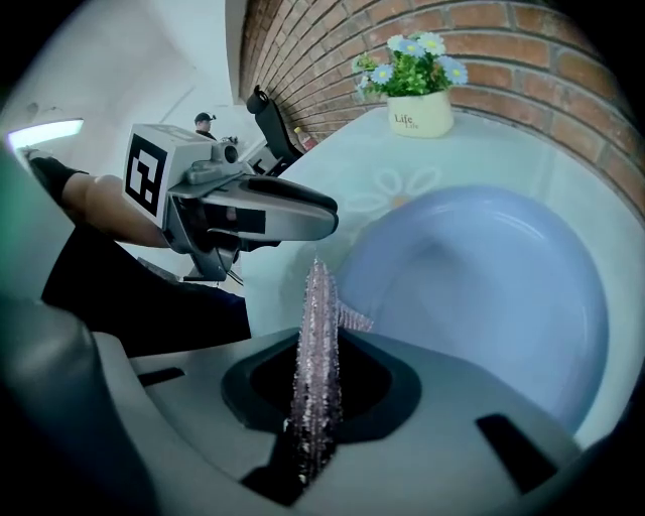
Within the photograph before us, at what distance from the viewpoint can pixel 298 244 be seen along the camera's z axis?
0.754 ft

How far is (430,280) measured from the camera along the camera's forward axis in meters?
0.118

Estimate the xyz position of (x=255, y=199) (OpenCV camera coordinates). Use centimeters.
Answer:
(-5.0, -4.1, 10.1)

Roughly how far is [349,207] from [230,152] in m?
0.162

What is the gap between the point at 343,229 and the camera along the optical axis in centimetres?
20.0

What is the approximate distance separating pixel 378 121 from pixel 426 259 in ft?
1.337

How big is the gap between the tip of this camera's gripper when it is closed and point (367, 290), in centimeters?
5.7

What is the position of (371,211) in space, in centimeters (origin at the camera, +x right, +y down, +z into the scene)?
(6.1, -5.8, 19.0)

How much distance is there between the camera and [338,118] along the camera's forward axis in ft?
1.963

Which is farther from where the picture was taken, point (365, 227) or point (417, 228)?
point (365, 227)

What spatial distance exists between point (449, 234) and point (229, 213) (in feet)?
0.632

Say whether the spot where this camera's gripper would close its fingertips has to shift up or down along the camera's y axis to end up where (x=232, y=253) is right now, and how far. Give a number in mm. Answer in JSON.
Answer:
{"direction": "up", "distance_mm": 55}

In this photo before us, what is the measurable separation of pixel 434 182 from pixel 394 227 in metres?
0.105

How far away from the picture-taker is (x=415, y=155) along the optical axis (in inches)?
7.76

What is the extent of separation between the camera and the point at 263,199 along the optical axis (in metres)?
0.104

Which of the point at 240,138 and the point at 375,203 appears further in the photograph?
the point at 240,138

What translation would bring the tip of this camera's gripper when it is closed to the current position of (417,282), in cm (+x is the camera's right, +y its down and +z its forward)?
(9.0, -2.9, 1.7)

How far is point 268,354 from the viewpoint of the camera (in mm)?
60

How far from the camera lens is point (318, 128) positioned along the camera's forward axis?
0.821m

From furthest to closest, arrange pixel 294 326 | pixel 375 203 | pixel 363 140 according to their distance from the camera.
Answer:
pixel 363 140
pixel 375 203
pixel 294 326

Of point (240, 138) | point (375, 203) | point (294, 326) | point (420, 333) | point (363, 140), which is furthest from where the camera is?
point (240, 138)

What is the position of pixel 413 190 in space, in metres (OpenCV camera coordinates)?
(0.114, -0.083, 0.171)

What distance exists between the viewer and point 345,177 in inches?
9.95

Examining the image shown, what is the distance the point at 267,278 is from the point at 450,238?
24.2 cm

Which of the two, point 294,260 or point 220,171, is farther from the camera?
point 294,260

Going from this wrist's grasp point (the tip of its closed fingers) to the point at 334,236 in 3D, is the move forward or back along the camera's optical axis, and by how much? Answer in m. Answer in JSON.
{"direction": "forward", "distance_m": 0.096}

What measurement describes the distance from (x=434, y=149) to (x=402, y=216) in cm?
17.7
